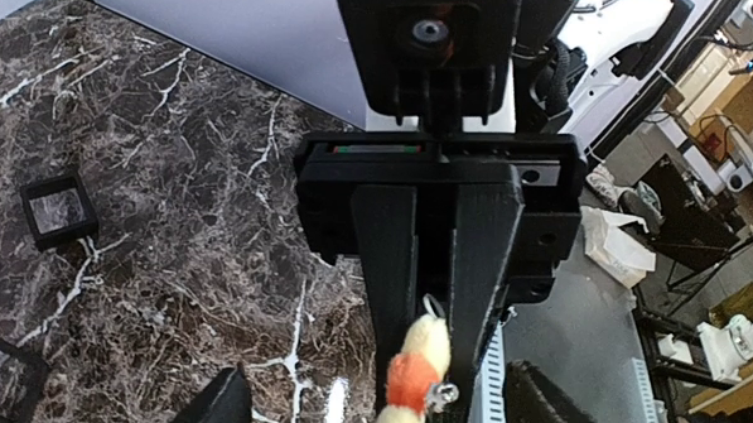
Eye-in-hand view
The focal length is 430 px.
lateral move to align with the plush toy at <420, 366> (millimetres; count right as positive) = +10
